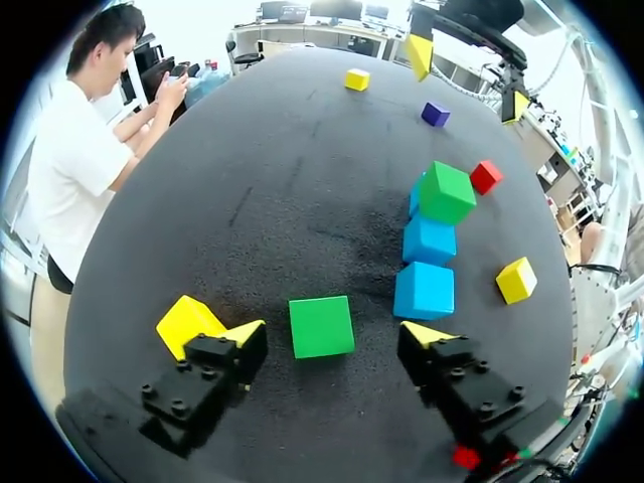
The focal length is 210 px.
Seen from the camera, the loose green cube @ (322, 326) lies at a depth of 10.4 centimeters.
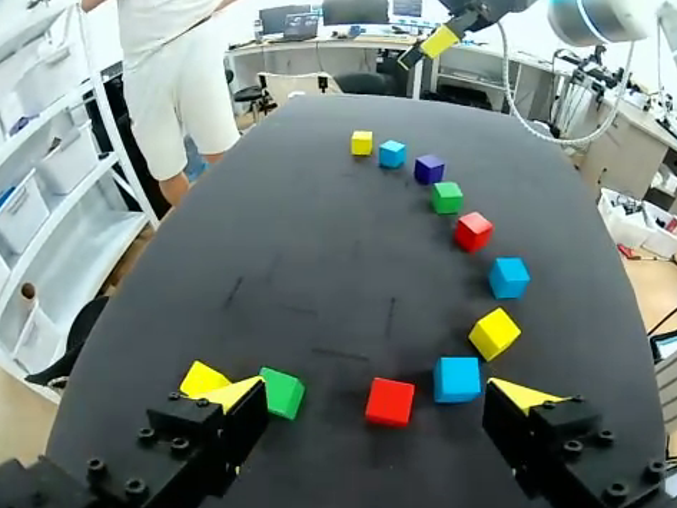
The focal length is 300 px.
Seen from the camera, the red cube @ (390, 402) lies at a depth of 20.3 centimeters.
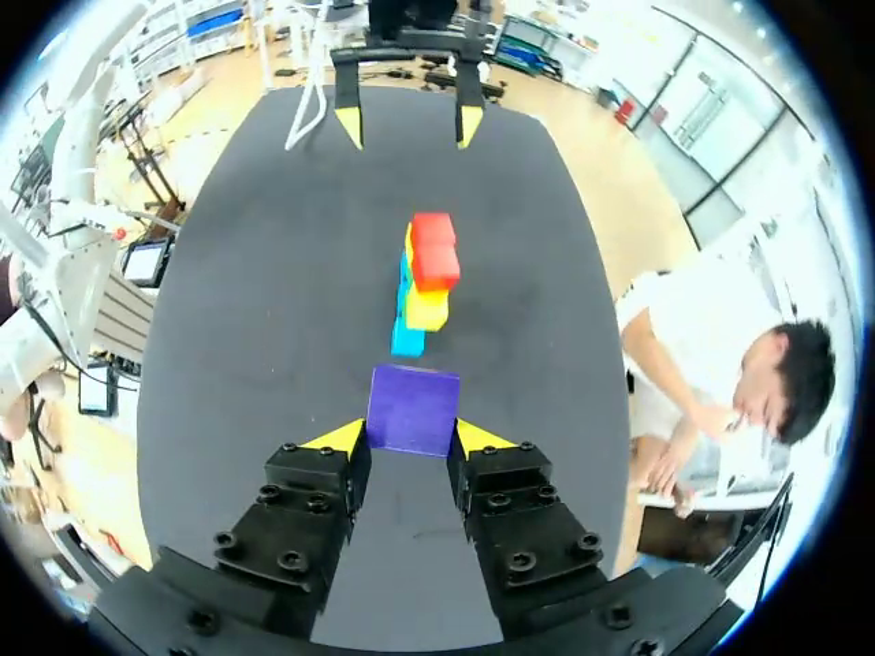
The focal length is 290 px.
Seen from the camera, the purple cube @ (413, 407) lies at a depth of 8.8 centimeters.
